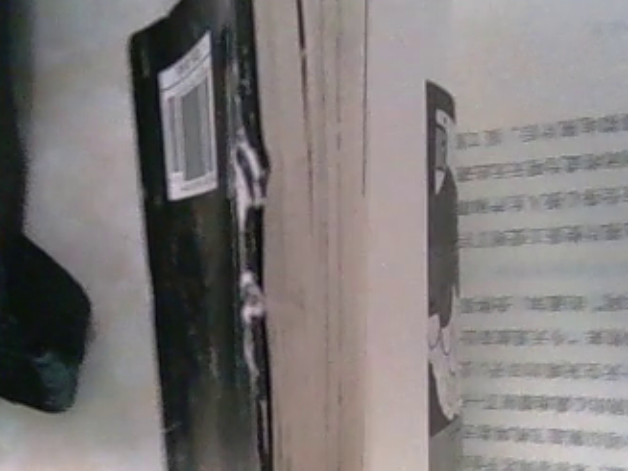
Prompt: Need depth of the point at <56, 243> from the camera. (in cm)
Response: 23.6 centimeters

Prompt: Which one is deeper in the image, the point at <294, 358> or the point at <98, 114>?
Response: the point at <98, 114>

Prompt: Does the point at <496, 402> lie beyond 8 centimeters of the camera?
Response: yep

